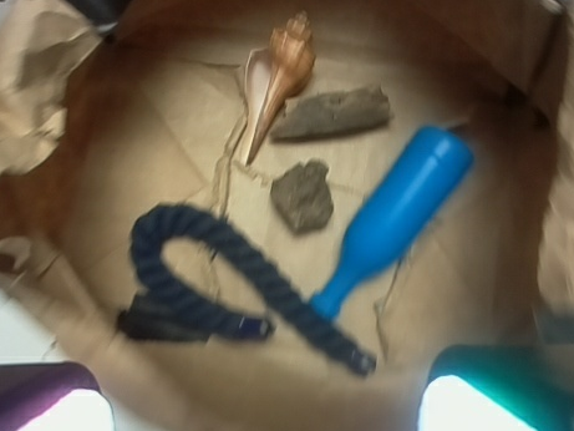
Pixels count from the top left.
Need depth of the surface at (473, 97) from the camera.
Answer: 263 mm
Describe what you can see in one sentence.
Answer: A spiral seashell, two rough grey-brown pieces that look like stone or wood, a blue bottle-shaped object, a bent dark rope-like item and a black object lie on crumpled brown paper, with parts of my gripper at the lower corners.
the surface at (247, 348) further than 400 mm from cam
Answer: No
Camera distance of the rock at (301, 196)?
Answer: 247 mm
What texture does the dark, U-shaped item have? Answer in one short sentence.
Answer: It has a twisted, ridged texture like rope.
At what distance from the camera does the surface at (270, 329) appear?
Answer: 242 mm
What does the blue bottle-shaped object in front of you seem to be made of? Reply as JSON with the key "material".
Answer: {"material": "plastic"}
